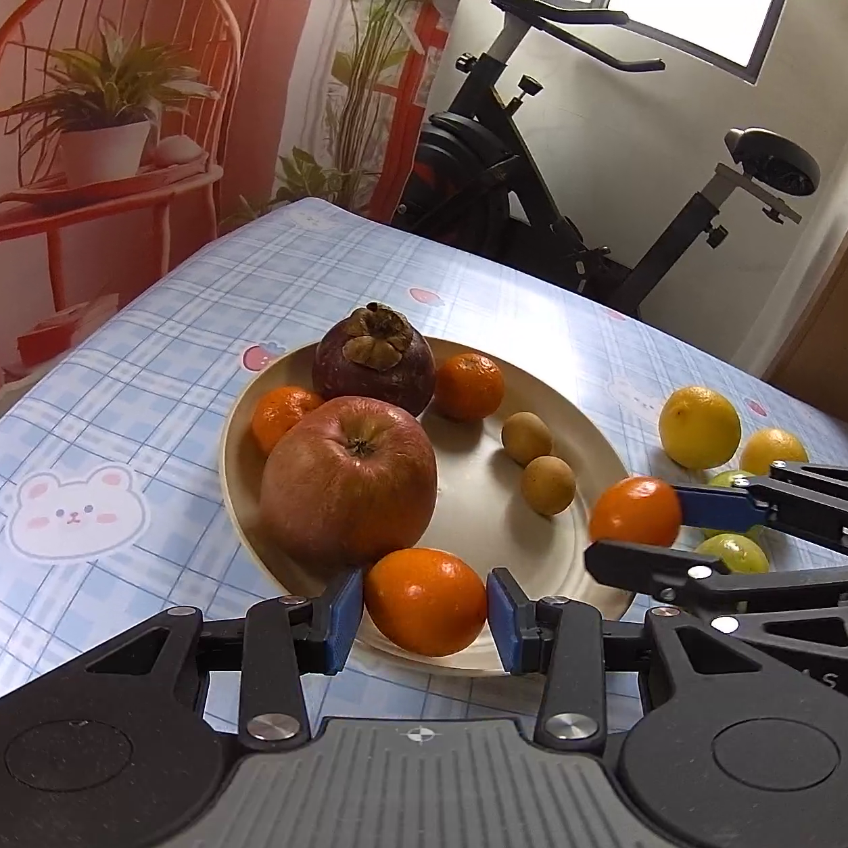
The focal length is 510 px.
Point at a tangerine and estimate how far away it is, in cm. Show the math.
Position in the image: (467, 379)
Edge pixels: (468, 352), (468, 420)
Apparent span = 420 - 352 = 68 px
Actual span: about 3.8 cm
Distance from the camera = focal length * actual span / apparent span = 510 * 3.8 / 68 = 28.5 cm
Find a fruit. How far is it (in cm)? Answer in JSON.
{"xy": [426, 599], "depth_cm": 13.2}
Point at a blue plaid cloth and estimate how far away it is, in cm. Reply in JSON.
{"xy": [145, 395], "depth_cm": 24.0}
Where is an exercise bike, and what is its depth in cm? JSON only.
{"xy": [471, 159], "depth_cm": 104.4}
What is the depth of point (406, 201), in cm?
118.7
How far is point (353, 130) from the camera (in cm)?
84.4
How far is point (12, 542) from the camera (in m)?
0.162
